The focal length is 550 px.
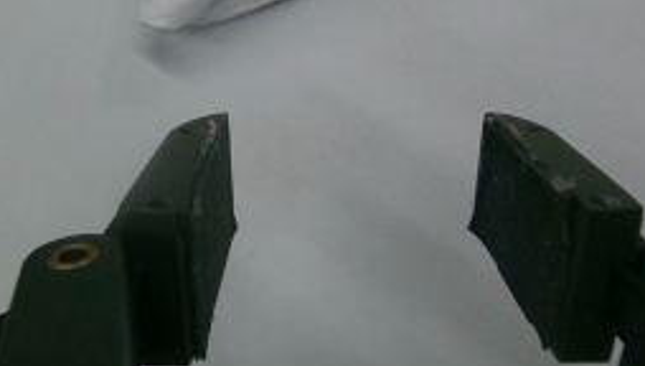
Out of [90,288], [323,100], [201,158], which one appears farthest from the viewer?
[323,100]

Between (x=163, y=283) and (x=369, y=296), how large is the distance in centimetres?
7.8

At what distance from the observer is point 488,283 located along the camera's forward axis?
0.457 ft

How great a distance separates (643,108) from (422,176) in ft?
0.21

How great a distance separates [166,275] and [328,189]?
87mm

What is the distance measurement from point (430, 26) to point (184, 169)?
0.12 metres

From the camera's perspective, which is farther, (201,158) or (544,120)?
(544,120)

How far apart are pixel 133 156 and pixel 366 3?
91mm

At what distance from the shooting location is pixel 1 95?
19.5 centimetres

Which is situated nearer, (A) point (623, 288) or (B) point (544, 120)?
(A) point (623, 288)

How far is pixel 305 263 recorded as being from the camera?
15.0 centimetres

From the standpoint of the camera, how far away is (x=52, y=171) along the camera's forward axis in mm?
178

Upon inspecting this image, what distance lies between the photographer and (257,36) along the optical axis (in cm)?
18.4

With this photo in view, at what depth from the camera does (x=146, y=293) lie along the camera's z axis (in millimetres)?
75

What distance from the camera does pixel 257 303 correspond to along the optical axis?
14.9 centimetres

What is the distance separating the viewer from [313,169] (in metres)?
0.16

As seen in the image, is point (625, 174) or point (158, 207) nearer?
point (158, 207)

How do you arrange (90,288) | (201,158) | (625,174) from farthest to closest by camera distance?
(625,174), (201,158), (90,288)

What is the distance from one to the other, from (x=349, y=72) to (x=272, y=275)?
67 mm

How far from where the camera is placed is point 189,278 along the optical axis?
0.247ft

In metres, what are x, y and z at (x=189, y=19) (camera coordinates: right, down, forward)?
(-0.043, -0.053, 0.173)

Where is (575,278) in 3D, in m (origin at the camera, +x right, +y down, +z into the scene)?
(0.034, 0.013, 0.076)

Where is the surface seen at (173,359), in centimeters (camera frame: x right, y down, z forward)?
(-2.1, 2.4, 7.8)
